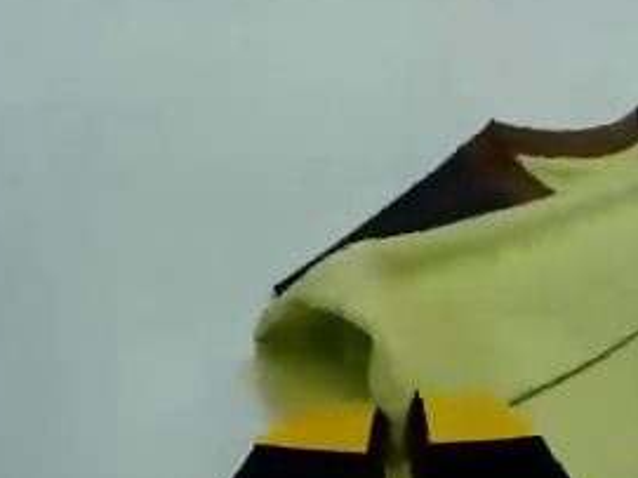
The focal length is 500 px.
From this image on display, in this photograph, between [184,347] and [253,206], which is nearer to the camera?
[184,347]

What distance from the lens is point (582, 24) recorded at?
323 mm

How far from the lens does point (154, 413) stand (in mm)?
145

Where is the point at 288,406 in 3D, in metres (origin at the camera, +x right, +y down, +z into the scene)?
(-0.011, 0.052, 0.151)

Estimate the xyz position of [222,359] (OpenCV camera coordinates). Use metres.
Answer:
(-0.032, 0.039, 0.158)

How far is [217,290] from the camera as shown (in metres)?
0.17

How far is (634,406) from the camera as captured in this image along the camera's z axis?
146mm

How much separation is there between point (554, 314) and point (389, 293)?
0.208ft

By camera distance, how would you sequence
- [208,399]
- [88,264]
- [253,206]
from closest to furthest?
1. [208,399]
2. [88,264]
3. [253,206]

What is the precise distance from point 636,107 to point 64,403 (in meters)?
0.33

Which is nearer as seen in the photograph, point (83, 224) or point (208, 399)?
point (208, 399)

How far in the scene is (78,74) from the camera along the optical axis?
226mm

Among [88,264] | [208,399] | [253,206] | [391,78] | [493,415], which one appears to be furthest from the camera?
[391,78]

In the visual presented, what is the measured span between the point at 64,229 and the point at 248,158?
8.2 centimetres

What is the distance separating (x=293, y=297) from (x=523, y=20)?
0.28 m

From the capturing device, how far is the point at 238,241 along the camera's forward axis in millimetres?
184

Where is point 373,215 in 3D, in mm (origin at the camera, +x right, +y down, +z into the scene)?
(21, -9, 197)

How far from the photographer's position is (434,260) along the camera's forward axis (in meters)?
0.16

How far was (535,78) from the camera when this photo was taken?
0.877 ft

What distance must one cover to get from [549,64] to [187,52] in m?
0.22

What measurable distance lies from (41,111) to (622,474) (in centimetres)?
28.0

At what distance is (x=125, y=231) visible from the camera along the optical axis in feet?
0.59

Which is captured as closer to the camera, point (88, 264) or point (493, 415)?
point (493, 415)
